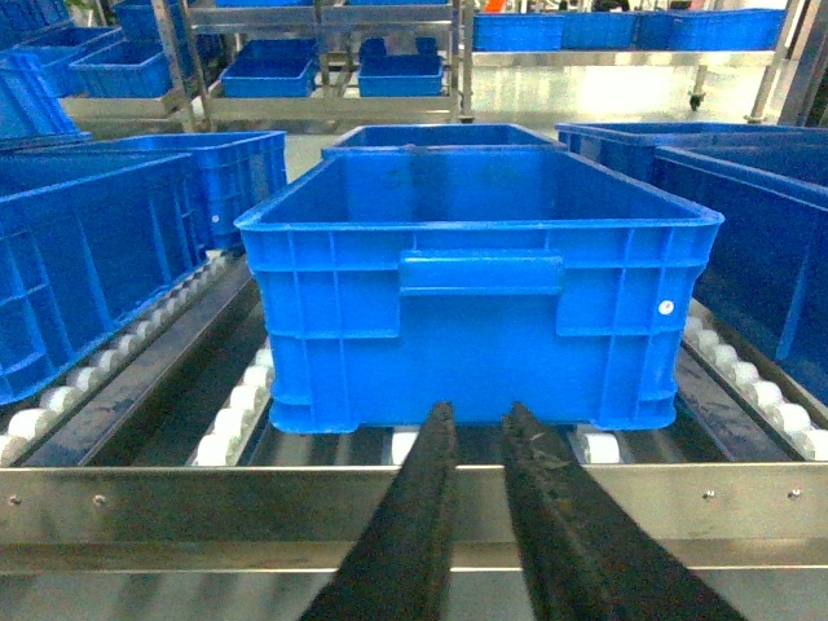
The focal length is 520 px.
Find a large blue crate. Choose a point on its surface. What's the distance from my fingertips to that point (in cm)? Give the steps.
Where the fingertips would meet: at (469, 439), depth: about 10.1 cm
Large blue crate: at (481, 278), depth: about 32.4 cm
Ahead = object depth - fingertip depth = 32.4 - 10.1 = 22.3 cm
Right of the fingertips: about 2.7 cm
Down from the fingertips: about -5.0 cm
Distance = sqrt(ahead^2 + right^2 + down^2) = sqrt(22.3^2 + 2.7^2 + (-5.0)^2) = 23.0 cm
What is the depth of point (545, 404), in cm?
38.4
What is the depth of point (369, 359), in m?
0.368
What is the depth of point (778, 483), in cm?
33.0
